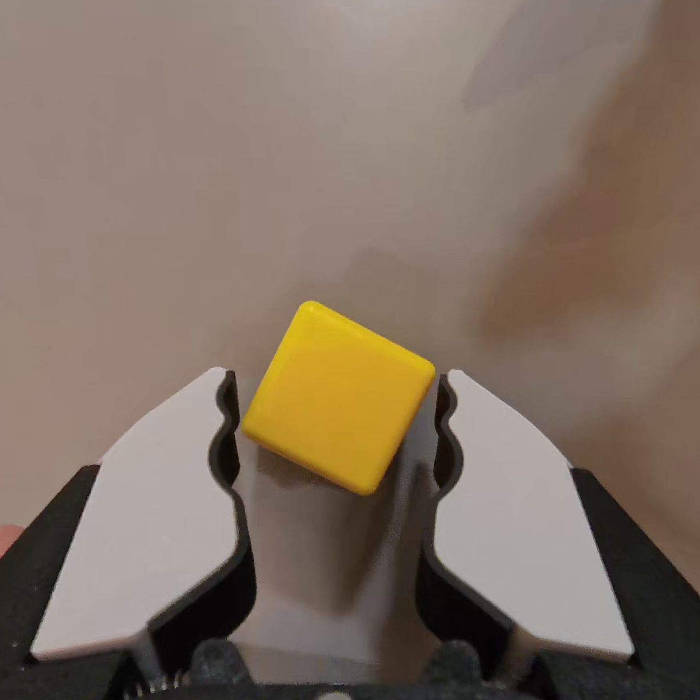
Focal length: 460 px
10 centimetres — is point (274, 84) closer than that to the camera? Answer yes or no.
No.

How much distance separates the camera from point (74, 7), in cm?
17.2 centimetres.

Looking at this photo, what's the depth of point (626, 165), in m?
0.175 metres.

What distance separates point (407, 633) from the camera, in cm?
15.8 centimetres.

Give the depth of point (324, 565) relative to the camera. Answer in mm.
160 millimetres.

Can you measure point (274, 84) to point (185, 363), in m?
0.102 metres.

